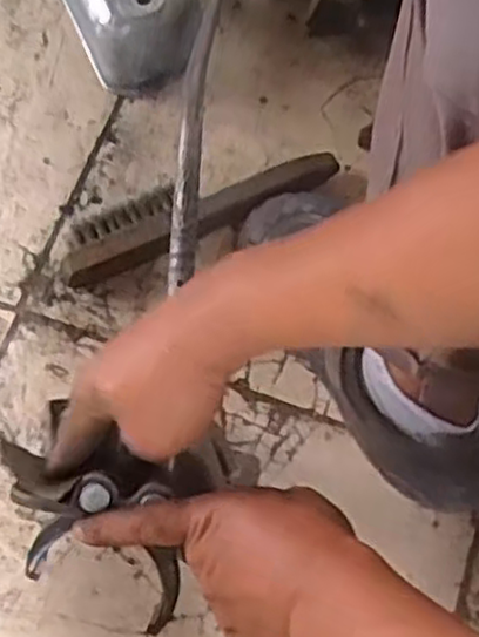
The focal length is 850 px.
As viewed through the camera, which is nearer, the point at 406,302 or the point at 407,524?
the point at 406,302

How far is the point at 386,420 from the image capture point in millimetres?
608

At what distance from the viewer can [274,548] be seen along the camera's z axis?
0.398 m

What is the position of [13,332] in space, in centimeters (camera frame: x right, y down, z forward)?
(-18.7, 1.1, 69.6)

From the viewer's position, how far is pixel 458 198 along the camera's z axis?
12.49 inches

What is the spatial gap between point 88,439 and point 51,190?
358 mm

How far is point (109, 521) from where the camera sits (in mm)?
441

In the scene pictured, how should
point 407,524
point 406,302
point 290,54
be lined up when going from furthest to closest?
point 290,54
point 407,524
point 406,302

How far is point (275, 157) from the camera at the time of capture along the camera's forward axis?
758mm

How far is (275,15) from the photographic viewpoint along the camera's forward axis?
2.595 feet

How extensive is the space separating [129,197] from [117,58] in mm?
122

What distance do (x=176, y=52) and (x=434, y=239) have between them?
0.478m

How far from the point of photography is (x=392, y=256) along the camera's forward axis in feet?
1.096

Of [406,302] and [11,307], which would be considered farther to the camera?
[11,307]

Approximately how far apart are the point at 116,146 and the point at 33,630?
410 millimetres

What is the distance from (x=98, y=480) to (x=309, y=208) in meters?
0.308

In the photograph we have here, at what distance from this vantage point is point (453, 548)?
0.643m

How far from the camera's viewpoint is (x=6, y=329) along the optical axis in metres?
0.696

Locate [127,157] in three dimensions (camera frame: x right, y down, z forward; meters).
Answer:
(-0.100, -0.144, 0.752)

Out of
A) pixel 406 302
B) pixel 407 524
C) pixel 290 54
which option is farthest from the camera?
pixel 290 54

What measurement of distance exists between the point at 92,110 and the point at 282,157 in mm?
179

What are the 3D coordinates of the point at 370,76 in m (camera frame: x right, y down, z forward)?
(0.119, -0.221, 0.772)
